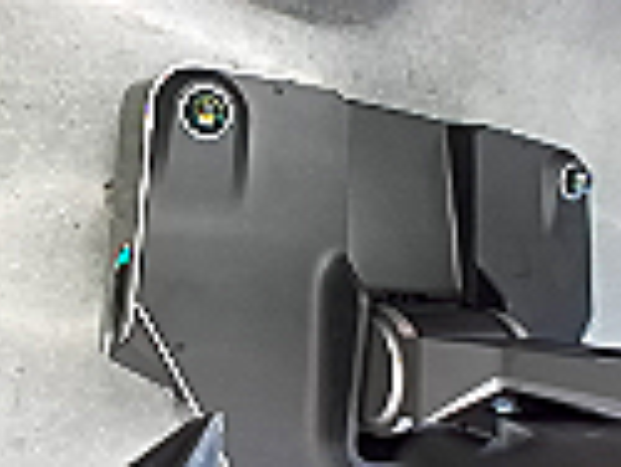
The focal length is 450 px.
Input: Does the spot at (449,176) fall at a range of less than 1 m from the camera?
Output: yes
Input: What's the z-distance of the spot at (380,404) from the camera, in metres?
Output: 0.44 m
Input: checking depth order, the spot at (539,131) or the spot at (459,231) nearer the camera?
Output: the spot at (459,231)
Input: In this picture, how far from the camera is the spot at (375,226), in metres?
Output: 0.57 m
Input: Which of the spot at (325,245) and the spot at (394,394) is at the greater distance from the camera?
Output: the spot at (325,245)
